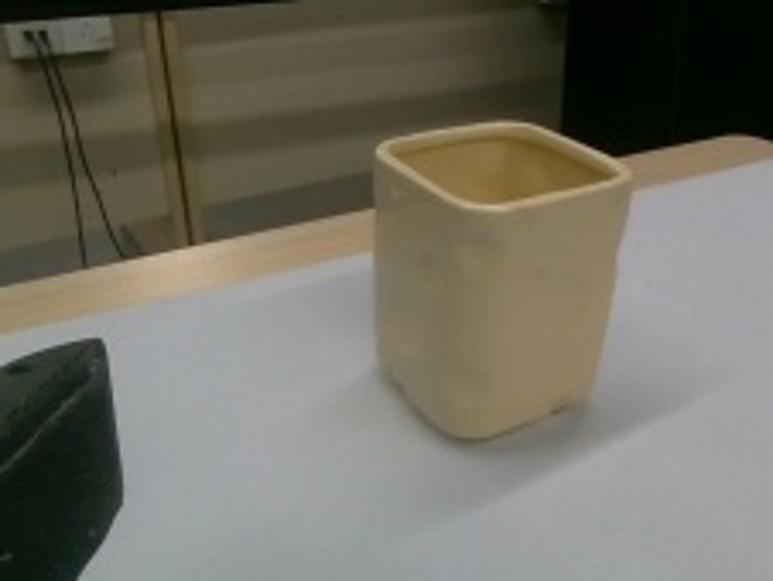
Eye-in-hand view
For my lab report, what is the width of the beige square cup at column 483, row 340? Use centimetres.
About 9.7 cm

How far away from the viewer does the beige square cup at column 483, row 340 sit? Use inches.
About 10.9 in

